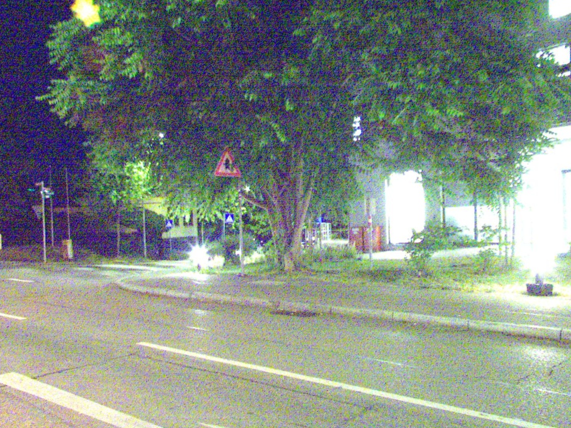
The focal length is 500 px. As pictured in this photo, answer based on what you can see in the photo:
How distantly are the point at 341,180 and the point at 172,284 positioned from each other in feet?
15.5

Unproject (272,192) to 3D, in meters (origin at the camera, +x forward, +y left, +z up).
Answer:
(13.07, 0.35, 0.54)

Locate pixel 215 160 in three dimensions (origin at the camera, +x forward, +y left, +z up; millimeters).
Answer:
(13254, 1869, 1368)

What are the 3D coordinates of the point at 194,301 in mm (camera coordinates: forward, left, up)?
(10115, 1873, -1737)

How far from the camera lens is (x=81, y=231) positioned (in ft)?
134

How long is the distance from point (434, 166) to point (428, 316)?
6.73 m

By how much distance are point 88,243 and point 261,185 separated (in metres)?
31.4

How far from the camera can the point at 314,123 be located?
10.5 m

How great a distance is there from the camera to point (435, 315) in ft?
24.4

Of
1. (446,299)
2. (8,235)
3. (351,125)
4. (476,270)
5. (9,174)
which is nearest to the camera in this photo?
(446,299)

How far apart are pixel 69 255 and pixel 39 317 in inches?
1038

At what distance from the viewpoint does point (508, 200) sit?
1055 cm

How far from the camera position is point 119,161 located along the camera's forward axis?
45.4 feet

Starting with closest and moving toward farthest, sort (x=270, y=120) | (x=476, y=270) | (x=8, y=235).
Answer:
(x=270, y=120) → (x=476, y=270) → (x=8, y=235)

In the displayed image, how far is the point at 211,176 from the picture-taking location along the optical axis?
14015 millimetres

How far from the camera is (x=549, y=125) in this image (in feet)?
38.2

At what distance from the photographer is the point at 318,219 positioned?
665 inches

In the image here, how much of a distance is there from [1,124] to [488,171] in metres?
28.4

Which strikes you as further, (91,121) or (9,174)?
(9,174)

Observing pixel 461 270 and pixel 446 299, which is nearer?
pixel 446 299

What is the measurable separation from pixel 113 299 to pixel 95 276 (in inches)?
308

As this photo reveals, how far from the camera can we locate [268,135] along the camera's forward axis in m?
9.63

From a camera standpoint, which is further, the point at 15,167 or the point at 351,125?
the point at 15,167
